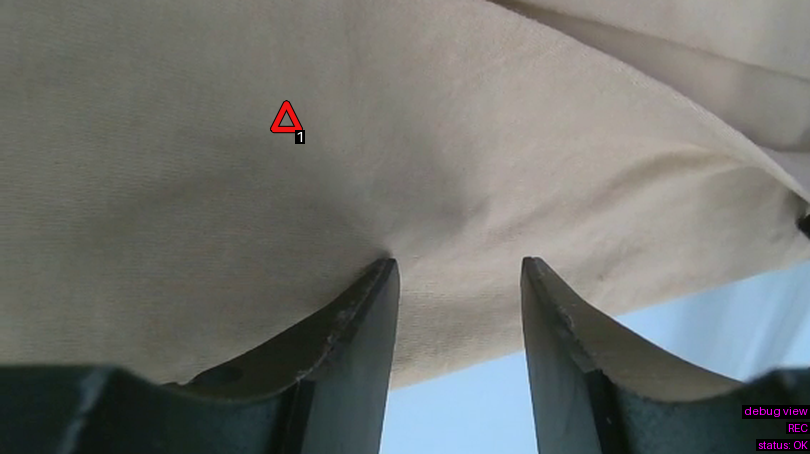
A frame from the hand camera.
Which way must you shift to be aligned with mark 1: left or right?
Left
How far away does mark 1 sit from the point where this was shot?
11.4 centimeters
